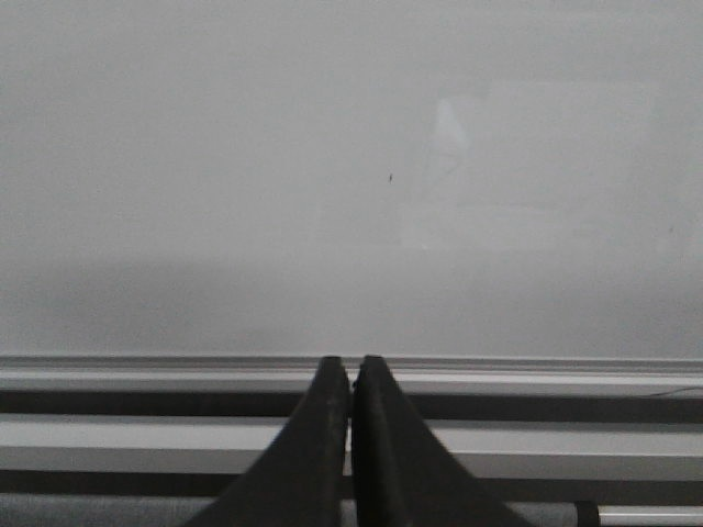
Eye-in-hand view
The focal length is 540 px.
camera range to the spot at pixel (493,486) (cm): 25.9
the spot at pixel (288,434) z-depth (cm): 8.3
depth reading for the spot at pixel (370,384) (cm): 9.7
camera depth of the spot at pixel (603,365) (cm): 22.6
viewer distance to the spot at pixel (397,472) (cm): 7.2
